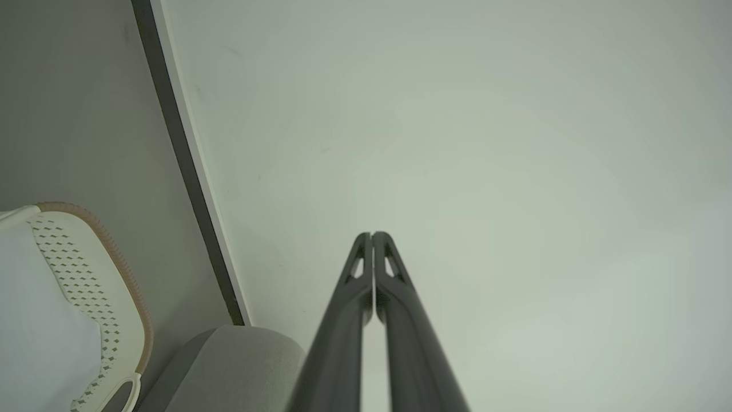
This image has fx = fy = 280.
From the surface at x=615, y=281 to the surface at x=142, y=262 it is 1267mm.
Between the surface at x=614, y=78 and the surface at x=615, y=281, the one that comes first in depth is the surface at x=614, y=78.
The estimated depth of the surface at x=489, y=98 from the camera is 596mm.
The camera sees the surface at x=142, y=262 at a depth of 590mm.
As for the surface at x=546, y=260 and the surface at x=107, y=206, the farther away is the surface at x=546, y=260.
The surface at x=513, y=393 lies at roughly 1127mm from the camera.
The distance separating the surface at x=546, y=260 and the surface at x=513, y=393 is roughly 699mm.
